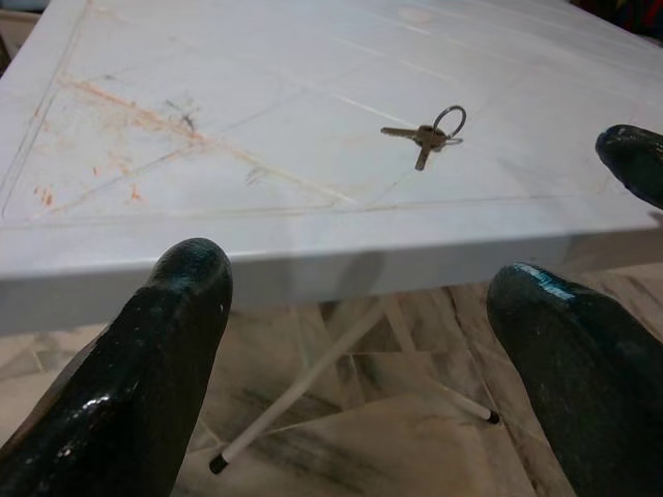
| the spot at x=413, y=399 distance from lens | 92.8 cm |
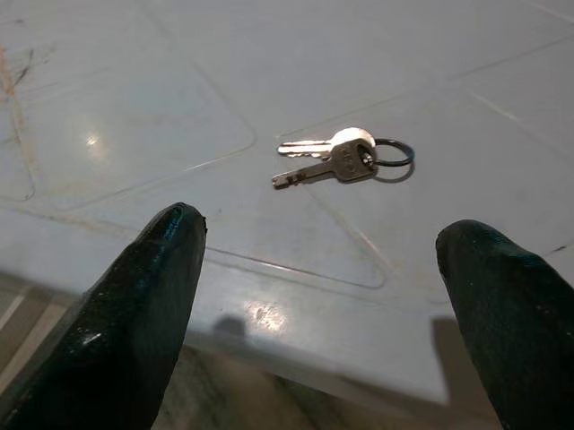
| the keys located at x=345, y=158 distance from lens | 17.9 cm |
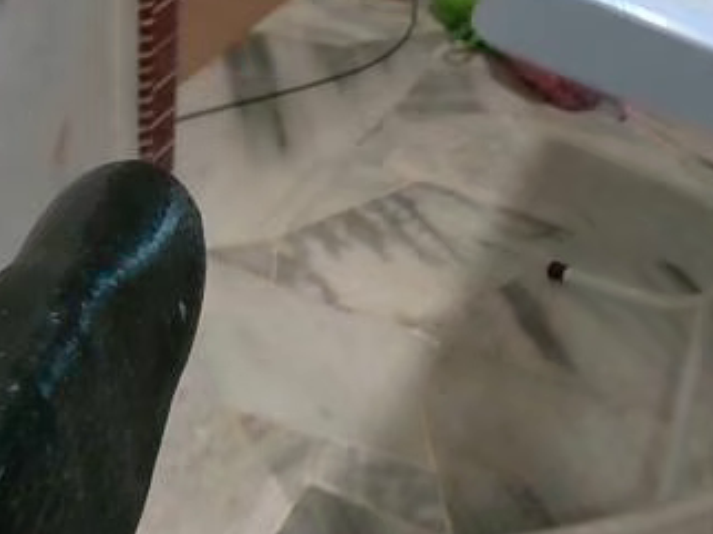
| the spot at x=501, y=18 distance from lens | 39.2 cm |
